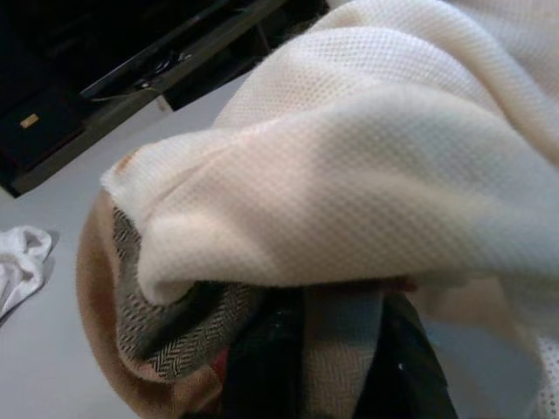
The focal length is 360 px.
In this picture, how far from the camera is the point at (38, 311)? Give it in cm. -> approx. 37.3 cm
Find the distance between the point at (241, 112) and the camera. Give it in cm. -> approx. 6.7 cm
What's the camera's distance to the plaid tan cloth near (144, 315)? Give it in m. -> approx. 0.061 m
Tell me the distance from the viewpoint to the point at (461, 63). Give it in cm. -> approx. 6.1 cm
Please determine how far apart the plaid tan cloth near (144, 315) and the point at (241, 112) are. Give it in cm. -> approx. 4.0 cm
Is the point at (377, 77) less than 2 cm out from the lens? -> nope
